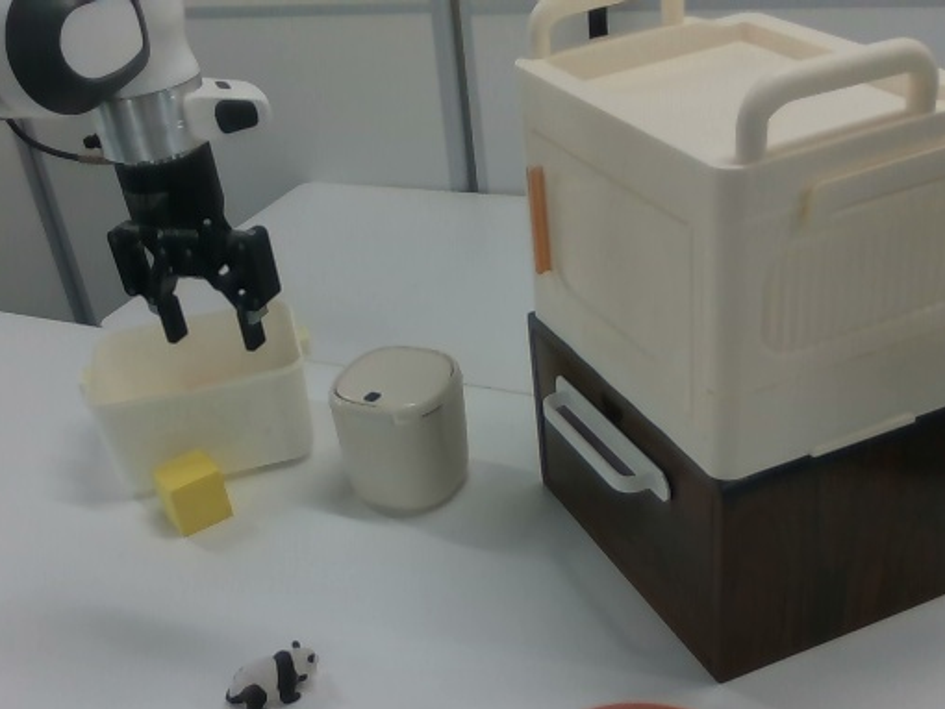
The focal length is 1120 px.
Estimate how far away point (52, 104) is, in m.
0.726
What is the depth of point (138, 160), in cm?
83.9
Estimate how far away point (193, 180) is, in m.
0.849
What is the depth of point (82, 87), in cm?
72.6
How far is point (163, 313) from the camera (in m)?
0.946
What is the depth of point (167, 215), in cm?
85.3
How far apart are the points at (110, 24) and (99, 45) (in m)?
0.016
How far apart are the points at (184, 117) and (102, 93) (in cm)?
8.0
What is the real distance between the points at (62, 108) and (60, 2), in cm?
6.5
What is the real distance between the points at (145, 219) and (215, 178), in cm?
6.3
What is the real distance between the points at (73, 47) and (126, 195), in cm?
16.0
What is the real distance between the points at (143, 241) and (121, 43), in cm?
19.8
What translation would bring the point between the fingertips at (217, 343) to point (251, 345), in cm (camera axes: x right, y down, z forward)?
3.3, 0.4, -3.0
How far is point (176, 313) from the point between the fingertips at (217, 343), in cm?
4.5
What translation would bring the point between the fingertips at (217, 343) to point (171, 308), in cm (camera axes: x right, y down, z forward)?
-3.9, -3.0, 0.0
